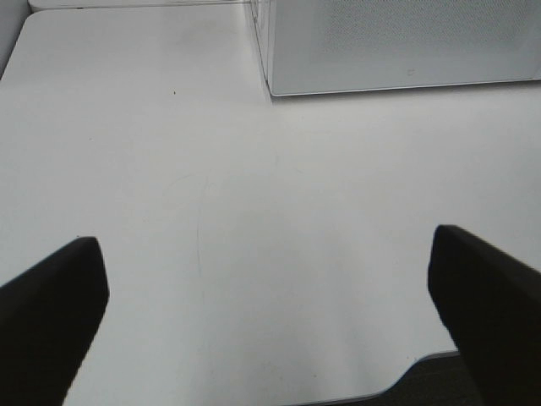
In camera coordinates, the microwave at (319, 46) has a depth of 48.1 cm.
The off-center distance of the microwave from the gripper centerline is 6.4 cm to the right.
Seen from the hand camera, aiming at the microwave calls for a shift up.
